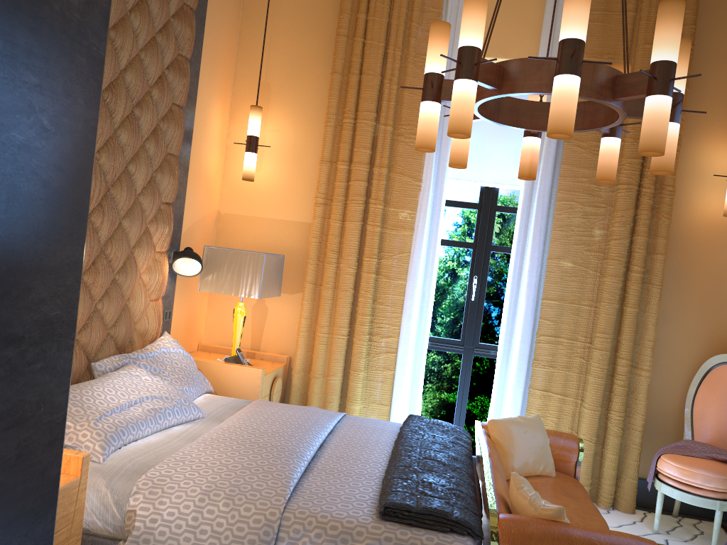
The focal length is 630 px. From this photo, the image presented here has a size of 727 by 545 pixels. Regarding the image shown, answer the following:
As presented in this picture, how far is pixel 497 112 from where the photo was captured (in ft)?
9.28

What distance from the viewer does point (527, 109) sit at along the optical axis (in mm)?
2876

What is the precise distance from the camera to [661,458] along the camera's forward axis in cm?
389

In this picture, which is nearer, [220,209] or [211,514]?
[211,514]

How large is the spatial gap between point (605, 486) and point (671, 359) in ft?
3.22

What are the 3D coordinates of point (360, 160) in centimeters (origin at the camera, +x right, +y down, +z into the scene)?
(-2, -88, 439)

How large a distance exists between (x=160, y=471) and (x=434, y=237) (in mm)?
2635

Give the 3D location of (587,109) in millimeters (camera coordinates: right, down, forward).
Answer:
(986, -775, 2770)

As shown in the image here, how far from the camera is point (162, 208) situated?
373 centimetres

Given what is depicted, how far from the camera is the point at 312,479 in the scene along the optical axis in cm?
256

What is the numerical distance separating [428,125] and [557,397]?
2457mm

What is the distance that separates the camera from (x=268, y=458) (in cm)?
260

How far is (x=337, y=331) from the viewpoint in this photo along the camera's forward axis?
4.43 metres

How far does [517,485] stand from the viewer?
246 cm

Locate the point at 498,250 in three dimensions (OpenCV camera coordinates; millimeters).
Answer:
(1017, -268, 4733)

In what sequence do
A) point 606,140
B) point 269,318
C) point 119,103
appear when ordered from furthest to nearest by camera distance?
1. point 269,318
2. point 119,103
3. point 606,140

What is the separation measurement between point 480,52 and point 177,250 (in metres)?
2.48

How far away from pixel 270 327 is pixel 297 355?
370mm

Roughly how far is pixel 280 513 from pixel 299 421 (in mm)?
921

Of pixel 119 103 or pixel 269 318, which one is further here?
pixel 269 318

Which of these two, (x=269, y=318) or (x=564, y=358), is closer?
(x=564, y=358)

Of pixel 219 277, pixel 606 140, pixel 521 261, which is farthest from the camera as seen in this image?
pixel 521 261

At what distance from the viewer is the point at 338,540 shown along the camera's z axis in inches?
86.2
